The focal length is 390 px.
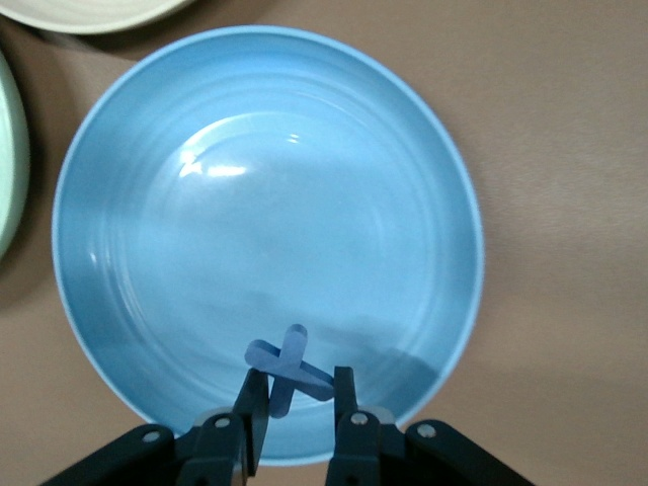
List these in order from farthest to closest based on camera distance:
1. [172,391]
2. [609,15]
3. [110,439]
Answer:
[110,439] > [172,391] > [609,15]

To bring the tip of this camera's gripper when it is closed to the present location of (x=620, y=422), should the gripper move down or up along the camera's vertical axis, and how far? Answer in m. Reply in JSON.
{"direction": "down", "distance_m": 0.025}

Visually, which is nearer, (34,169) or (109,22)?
(109,22)

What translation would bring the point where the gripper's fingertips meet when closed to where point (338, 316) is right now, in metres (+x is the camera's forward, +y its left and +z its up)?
(0.029, -0.017, 0.025)

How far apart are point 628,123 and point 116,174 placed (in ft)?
0.773

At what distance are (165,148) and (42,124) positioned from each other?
78 mm

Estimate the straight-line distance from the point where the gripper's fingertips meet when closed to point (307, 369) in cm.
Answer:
2.5

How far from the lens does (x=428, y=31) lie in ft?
0.574

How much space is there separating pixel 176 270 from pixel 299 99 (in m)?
0.106

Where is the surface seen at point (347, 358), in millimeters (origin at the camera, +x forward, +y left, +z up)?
(194, -11, -57)

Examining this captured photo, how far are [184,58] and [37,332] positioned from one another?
18.0cm

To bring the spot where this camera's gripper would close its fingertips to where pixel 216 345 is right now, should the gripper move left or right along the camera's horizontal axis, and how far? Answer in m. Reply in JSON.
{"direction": "left", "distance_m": 0.047}

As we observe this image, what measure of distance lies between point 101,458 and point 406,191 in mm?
145

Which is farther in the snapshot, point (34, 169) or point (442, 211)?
point (34, 169)

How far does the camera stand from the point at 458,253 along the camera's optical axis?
0.168 metres

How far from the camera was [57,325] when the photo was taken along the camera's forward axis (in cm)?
22.5

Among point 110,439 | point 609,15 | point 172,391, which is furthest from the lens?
point 110,439

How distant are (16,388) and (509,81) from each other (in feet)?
1.047

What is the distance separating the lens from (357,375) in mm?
192

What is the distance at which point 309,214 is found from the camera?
0.623 ft

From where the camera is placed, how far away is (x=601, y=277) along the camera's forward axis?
7.01 inches

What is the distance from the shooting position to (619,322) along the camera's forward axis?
18.0 centimetres

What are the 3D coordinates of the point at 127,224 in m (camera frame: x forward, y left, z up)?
(0.199, 0.102, 0.010)

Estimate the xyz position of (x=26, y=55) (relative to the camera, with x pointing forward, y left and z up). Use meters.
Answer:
(0.205, 0.158, 0.100)

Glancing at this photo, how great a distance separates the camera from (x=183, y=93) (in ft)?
0.595

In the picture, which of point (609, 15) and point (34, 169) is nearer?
point (609, 15)

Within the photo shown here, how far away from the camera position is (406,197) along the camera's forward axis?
7.02 inches
